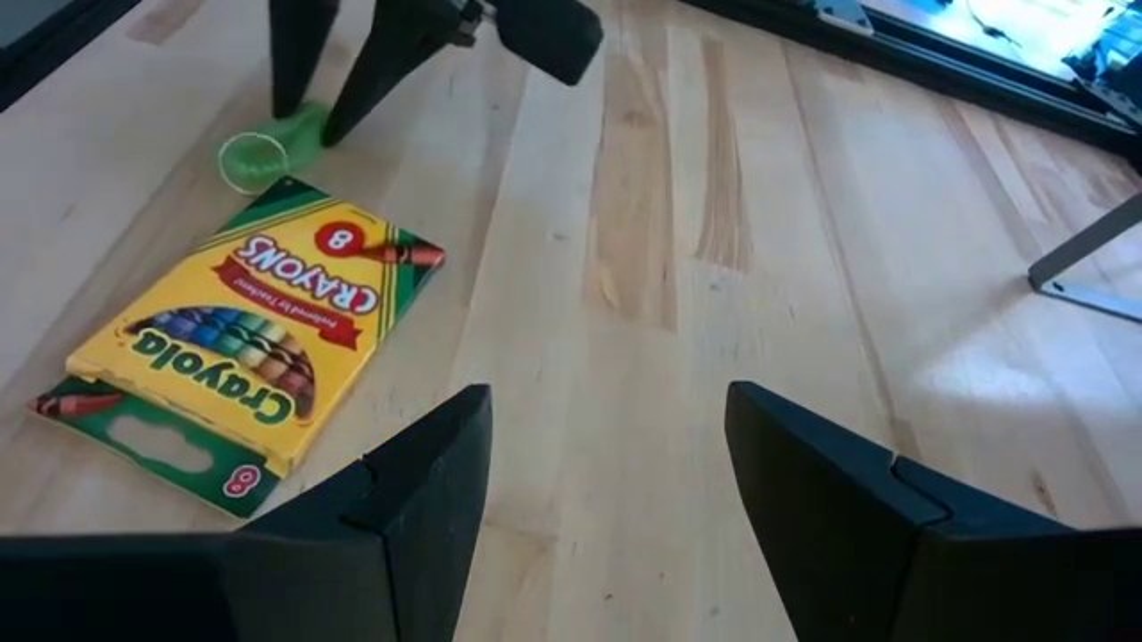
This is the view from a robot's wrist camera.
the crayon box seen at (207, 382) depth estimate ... 7 inches.
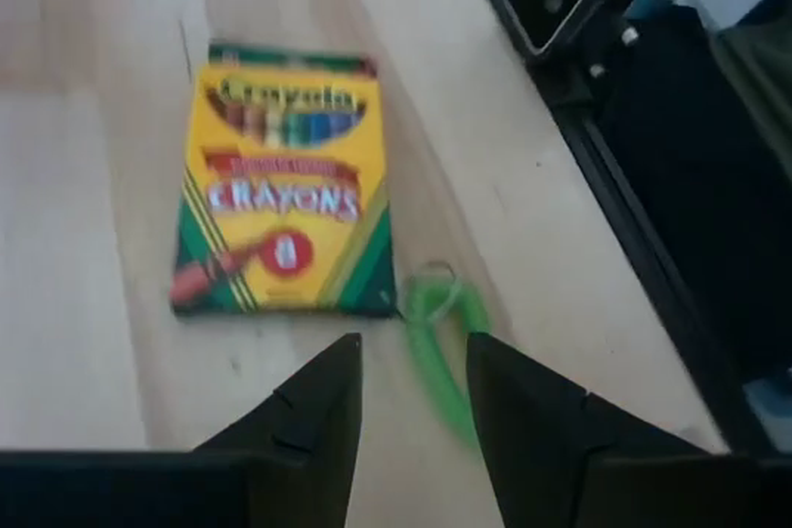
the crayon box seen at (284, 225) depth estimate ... 6 inches.
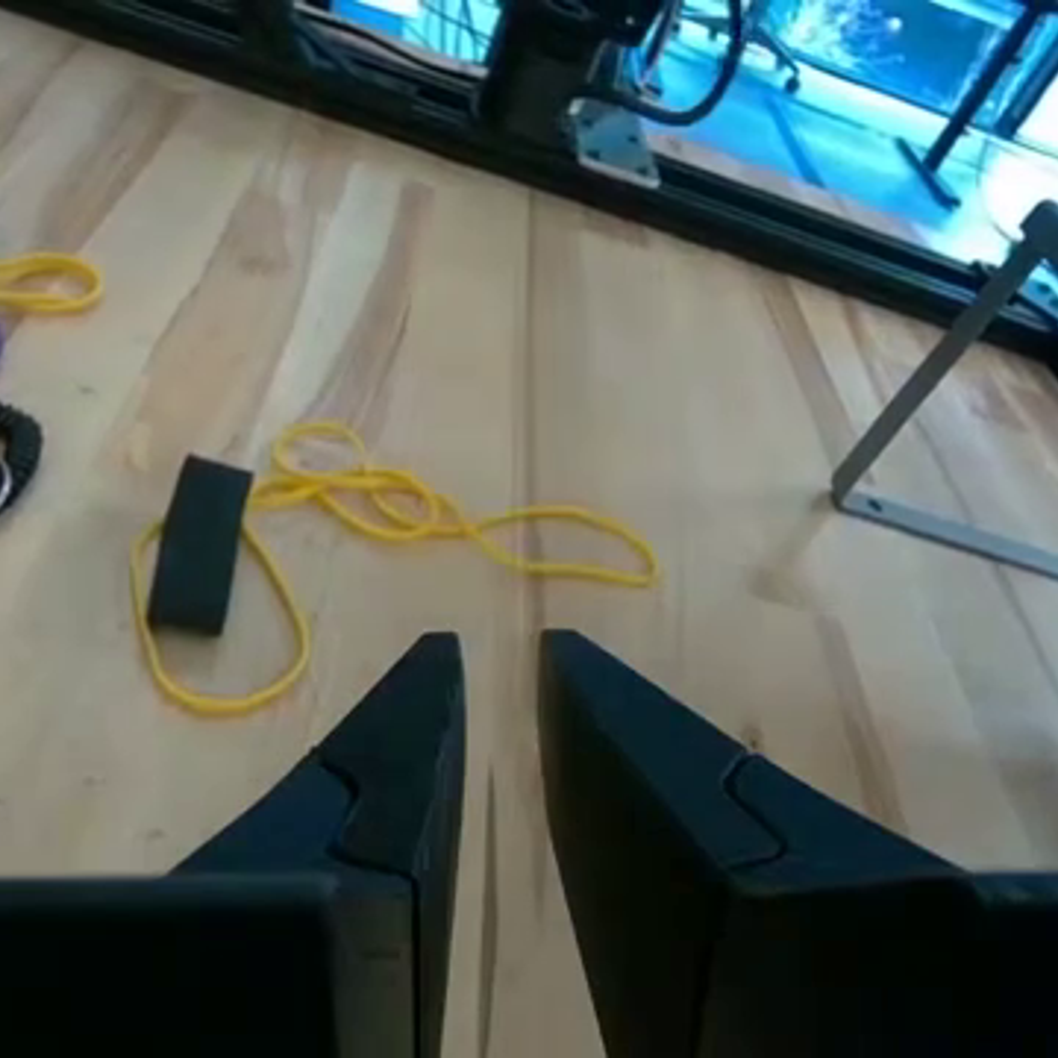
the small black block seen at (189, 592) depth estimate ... 10 inches.
